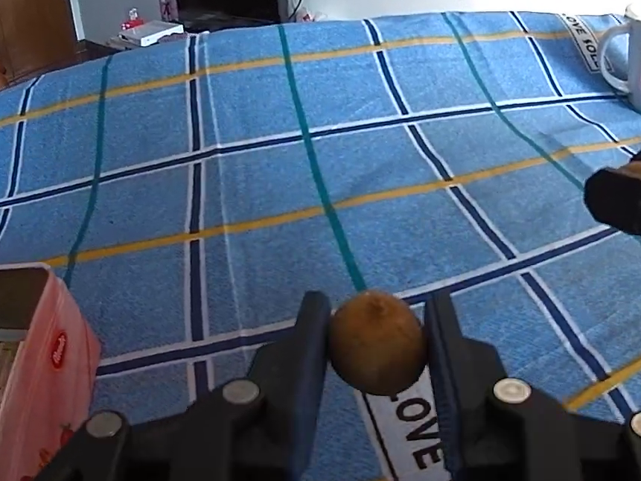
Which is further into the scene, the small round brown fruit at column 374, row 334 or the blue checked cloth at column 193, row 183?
The blue checked cloth.
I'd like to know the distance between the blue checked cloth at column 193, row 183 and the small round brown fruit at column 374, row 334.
Around 0.22 m.
